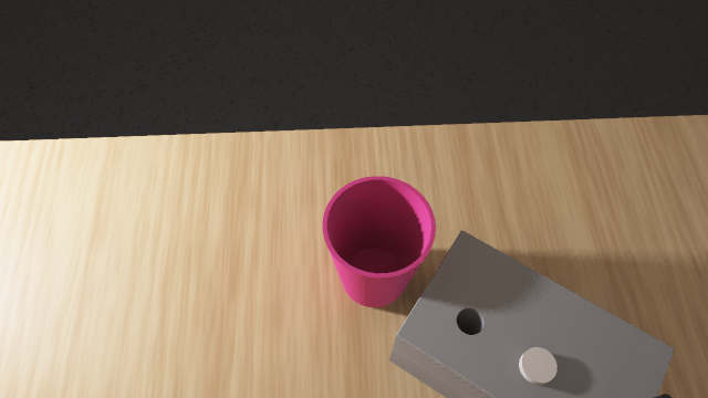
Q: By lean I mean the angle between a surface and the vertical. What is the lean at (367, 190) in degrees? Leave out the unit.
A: 7
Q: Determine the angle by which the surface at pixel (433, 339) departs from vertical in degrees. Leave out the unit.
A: 90
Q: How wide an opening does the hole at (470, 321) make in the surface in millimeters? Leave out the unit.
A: 18
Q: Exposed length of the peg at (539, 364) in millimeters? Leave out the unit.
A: 7
